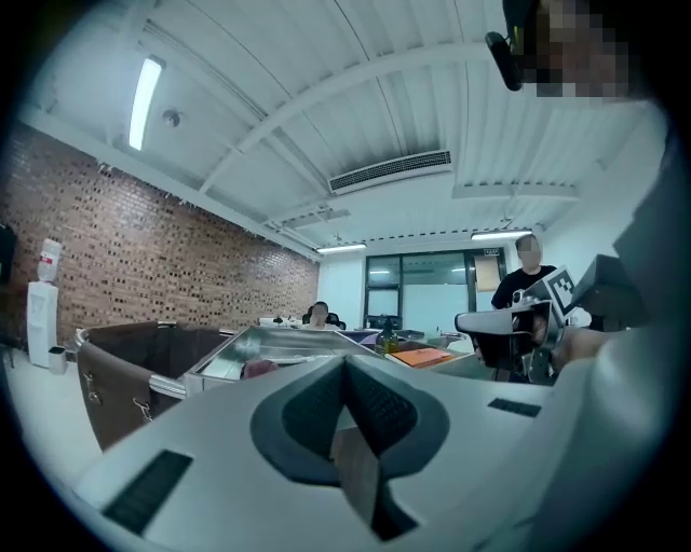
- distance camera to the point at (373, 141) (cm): 209
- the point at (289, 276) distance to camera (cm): 534
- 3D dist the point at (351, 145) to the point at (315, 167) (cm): 84
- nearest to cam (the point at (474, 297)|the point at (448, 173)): point at (448, 173)
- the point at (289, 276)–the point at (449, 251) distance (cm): 539
